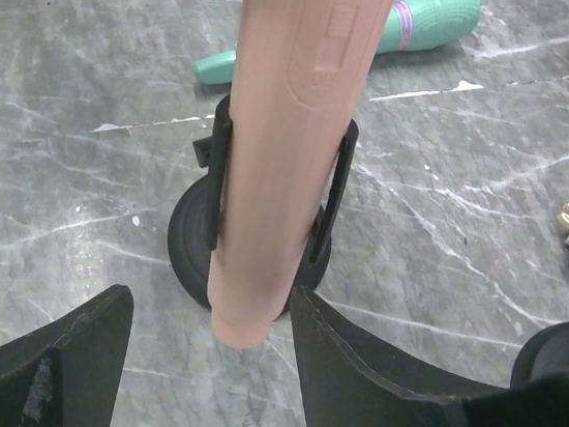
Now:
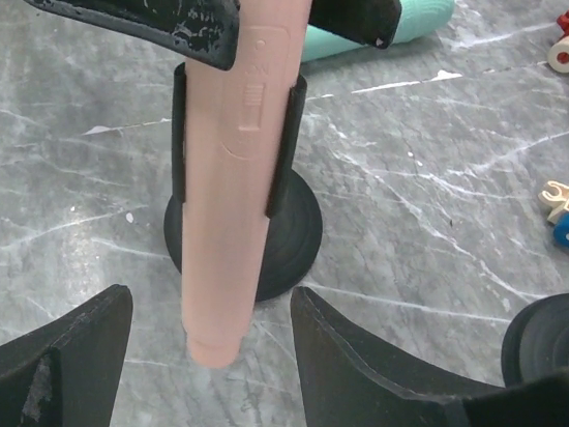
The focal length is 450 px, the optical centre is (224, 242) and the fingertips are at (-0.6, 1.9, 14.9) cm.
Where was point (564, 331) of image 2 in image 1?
out of view
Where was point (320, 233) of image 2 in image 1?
[330, 246]
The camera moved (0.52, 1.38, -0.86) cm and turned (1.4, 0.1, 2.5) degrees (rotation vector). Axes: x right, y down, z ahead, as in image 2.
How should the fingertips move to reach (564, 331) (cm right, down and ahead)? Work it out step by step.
Same point in image 1: out of view, so can't triangulate
Estimated depth ≈ 28.7 cm
Right of the camera ≈ 22.0 cm
Down from the camera ≈ 5.7 cm
Offset = (right, down, depth) - fingertips = (22.0, 5.7, 28.7) - (-0.6, 1.9, 14.9) = (22.6, 3.8, 13.8) cm
Would the fingertips close on that exact spot? no
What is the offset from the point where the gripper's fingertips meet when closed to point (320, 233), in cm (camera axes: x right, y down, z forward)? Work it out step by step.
Same point in image 1: (330, 246)
Lens distortion: small
With the camera's turn undone = (330, 246) rotated by (-1.4, -0.1, -2.5) degrees = (330, 252)
Parallax in y = 252 - 233 = 19 px
Pixels from centre = 252 - 242 = 10 px
Depth = (focal length · move down - pixels from centre · move ahead) / parallax = (450 · 1.38 - 10 · (-0.86)) / 19 = (621 - (-8.6)) / 19 = 629.6 / 19 = 33.1 cm
Right of the camera = (x - centre x) · depth / focal length = (320 - 224) · 33.1 / 450 = 7.1 cm
Down from the camera = (y - centre y) · depth / focal length = (233 - 242) · 33.1 / 450 = -0.7 cm
Offset = (right, down, depth) - fingertips = (7.1, -0.7, 33.1) - (-0.6, 1.9, 14.9) = (7.7, -2.6, 18.2) cm
Would the fingertips close on that exact spot? no
